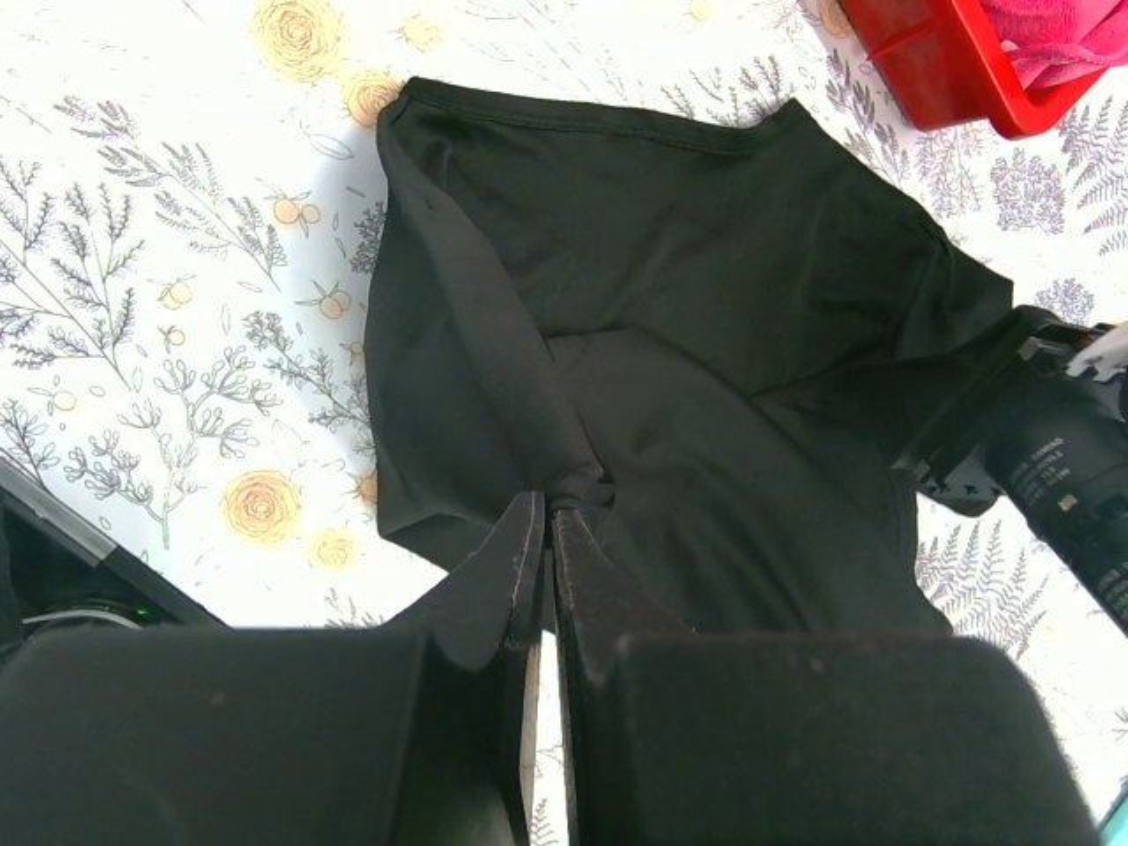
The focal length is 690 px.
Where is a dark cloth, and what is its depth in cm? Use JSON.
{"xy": [660, 321], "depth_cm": 38.2}
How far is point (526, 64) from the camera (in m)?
0.339
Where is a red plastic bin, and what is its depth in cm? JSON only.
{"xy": [938, 53], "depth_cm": 35.1}
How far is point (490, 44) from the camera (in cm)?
33.2
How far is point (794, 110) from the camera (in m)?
0.378
